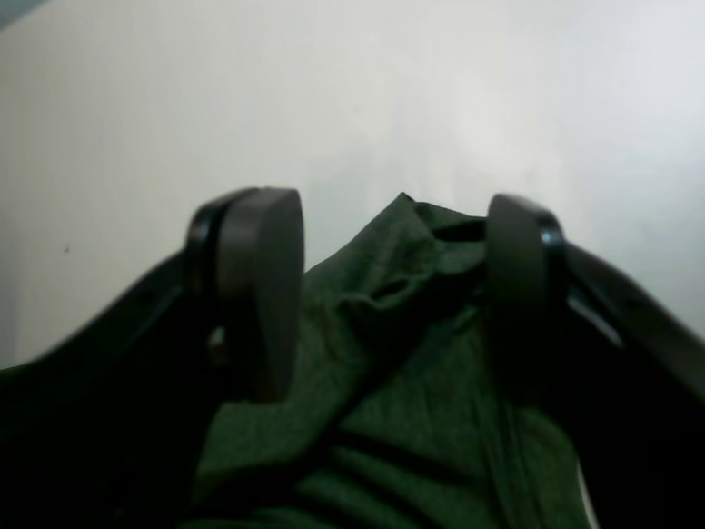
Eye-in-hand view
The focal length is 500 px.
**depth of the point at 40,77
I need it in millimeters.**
458 millimeters

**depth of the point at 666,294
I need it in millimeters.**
198 millimeters

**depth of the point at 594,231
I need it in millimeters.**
219 millimeters

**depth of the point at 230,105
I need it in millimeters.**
346 millimeters

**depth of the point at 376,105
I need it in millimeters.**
294 millimeters

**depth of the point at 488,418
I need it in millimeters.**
210 millimeters

